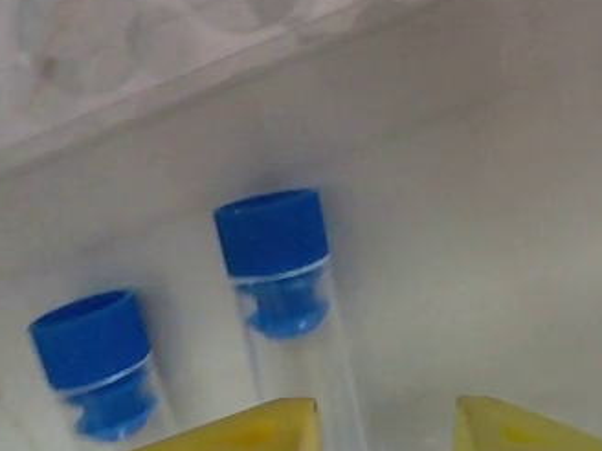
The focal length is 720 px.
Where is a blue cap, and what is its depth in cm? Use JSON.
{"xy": [274, 231], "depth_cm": 10.1}
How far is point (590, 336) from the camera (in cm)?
11.4
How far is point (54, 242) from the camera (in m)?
0.115
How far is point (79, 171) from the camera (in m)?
0.113
